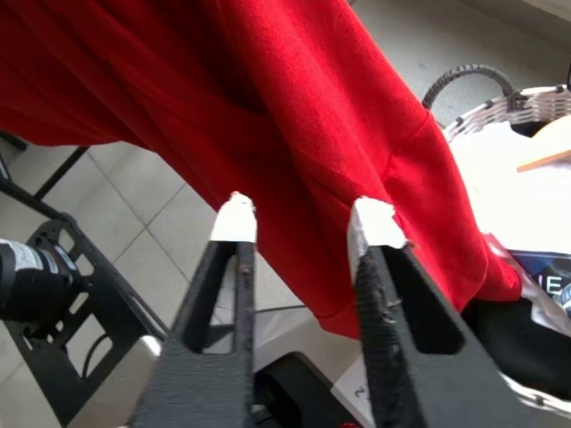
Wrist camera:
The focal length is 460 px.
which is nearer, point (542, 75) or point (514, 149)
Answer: Point (514, 149)
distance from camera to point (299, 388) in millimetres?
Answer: 643mm
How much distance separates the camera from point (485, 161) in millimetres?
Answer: 561mm
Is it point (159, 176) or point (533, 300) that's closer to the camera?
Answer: Point (533, 300)
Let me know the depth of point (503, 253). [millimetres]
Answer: 508mm
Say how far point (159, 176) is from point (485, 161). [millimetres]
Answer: 853mm
